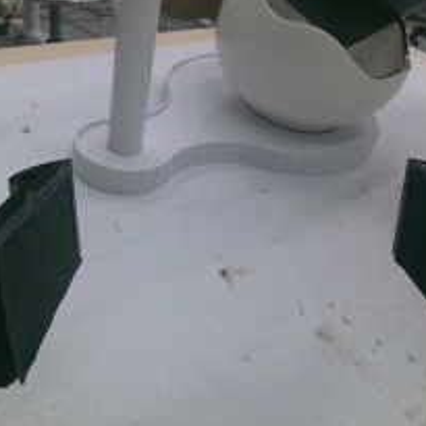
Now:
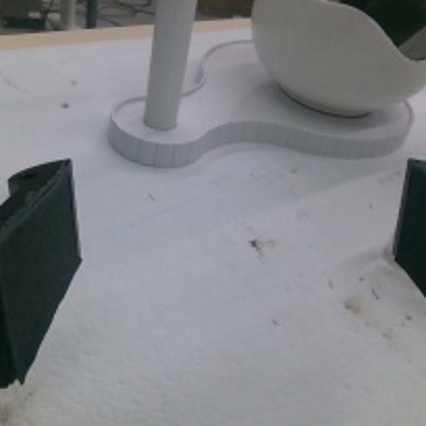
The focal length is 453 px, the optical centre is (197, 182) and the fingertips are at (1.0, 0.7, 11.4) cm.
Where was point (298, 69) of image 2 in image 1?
[263, 86]
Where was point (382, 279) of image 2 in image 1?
[352, 303]
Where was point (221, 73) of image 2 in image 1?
[186, 91]
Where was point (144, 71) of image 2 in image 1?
[107, 91]
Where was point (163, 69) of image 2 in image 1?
[125, 94]
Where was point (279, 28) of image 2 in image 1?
[244, 44]
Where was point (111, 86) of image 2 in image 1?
[73, 108]
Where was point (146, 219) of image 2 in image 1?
[112, 252]
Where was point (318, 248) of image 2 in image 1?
[289, 274]
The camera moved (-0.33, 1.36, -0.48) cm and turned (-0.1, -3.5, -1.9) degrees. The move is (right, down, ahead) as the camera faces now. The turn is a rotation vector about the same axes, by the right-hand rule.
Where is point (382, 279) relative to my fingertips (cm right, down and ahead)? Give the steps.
Match in image 1: (352, 303)
Lens distortion: small
Without the rotation = (352, 303) rotated by (0.1, 3.5, 1.9) degrees = (379, 311)
Parallax in y = 311 − 279 = 32 px
Pixels from centre = 311 − 182 = 129 px
Depth = (focal length × move down − pixels from centre × move ahead) / parallax = (453 × 1.36 − 129 × (-0.48)) / 32 = (616.08 − (-61.92)) / 32 = 678 / 32 = 21.2 cm
Right of the camera = (x − centre x) × depth / focal length = (382 − 197) × 21.2 / 453 = 8.7 cm
Down from the camera = (y − centre y) × depth / focal length = (279 − 182) × 21.2 / 453 = 4.5 cm
Offset = (right, down, depth) − fingertips = (8.7, 4.5, 21.2) − (1.0, 0.7, 11.4) = (7.7, 3.8, 9.8) cm
Would the fingertips close on that exact spot? no
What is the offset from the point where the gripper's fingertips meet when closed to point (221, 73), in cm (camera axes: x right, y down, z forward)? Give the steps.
Match in image 1: (186, 91)
Lens distortion: small
Without the rotation = (186, 91) rotated by (0.1, 3.5, 1.9) degrees = (217, 90)
Parallax in y = 90 − 73 = 17 px
Pixels from centre = 90 − 182 = -92 px
Depth = (focal length × move down − pixels from centre × move ahead) / parallax = (453 × 1.36 − (-92) × (-0.48)) / 17 = (616.08 − 44.16) / 17 = 571.92 / 17 = 33.6 cm
Right of the camera = (x − centre x) × depth / focal length = (221 − 197) × 33.6 / 453 = 1.8 cm
Down from the camera = (y − centre y) × depth / focal length = (73 − 182) × 33.6 / 453 = -8.1 cm
Offset = (right, down, depth) − fingertips = (1.8, -8.1, 33.6) − (1.0, 0.7, 11.4) = (0.8, -8.8, 22.2) cm
Would the fingertips close on that exact spot? no
